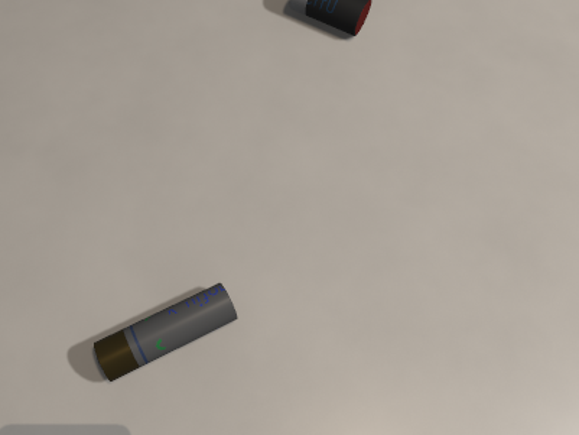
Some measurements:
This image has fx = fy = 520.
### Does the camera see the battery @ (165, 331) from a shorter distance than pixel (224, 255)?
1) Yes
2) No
1

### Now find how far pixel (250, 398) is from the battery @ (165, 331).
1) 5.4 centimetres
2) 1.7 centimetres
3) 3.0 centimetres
1

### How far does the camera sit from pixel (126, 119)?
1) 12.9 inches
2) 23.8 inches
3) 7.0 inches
1

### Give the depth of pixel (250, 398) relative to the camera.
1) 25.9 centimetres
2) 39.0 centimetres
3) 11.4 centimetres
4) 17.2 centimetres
1

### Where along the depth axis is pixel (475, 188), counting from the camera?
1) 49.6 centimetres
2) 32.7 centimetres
2

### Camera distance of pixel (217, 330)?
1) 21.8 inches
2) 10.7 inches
2

